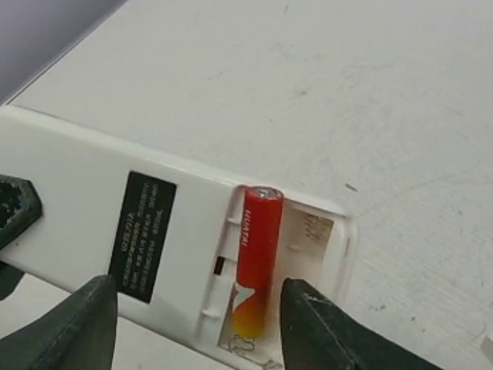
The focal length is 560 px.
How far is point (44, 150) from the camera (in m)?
0.182
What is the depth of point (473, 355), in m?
0.390
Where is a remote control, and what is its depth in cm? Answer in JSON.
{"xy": [77, 187], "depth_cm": 17.8}
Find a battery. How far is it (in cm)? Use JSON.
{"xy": [254, 244], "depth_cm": 15.0}
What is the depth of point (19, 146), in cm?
18.6
